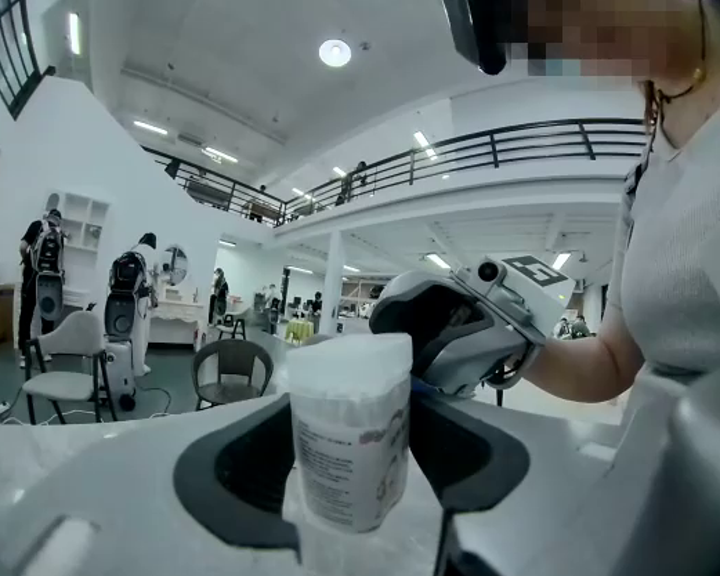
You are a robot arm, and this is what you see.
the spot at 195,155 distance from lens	18 feet.
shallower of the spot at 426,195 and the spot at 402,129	The spot at 426,195.
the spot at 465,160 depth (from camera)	9 feet.
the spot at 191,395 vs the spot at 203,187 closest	The spot at 191,395.
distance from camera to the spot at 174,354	7 feet.
